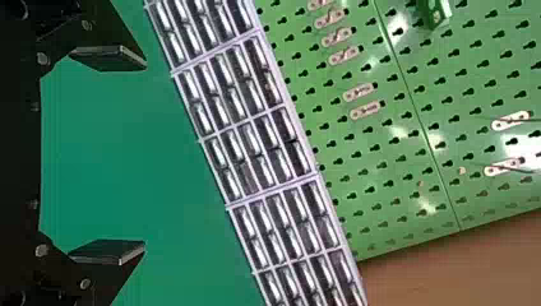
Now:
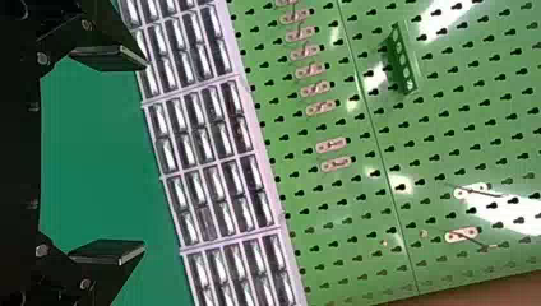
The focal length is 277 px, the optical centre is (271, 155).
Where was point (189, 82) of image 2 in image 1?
[213, 44]
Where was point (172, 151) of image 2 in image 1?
[206, 114]
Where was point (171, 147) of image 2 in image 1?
[205, 110]
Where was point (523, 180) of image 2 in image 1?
out of view
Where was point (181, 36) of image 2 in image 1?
[200, 1]
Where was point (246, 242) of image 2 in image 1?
[287, 192]
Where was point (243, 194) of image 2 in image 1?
[278, 146]
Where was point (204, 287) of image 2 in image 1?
[252, 237]
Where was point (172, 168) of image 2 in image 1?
[209, 131]
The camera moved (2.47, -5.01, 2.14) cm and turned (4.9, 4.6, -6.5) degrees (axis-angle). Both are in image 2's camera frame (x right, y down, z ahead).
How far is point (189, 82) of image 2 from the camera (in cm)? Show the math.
Match in image 1: (213, 44)
Lens distortion: small
Corrected for the turn = (213, 44) rotated by (-4.9, -4.6, 6.5) degrees = (203, 62)
Disparity in y = 62 - 82 = -20 px
Pixels from centre = 62 - 155 = -93 px
Depth = (focal length * move down - pixels from centre * move ahead) / disparity = (277 * (-5.01) - (-93) * 2.14) / (-20) = (-1387.77 - (-199.02)) / (-20) = -1188.75 / (-20) = 59.4 cm
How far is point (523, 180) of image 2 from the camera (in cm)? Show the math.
Match in image 1: out of view, so can't triangulate
Depth by eye: about 65.9 cm
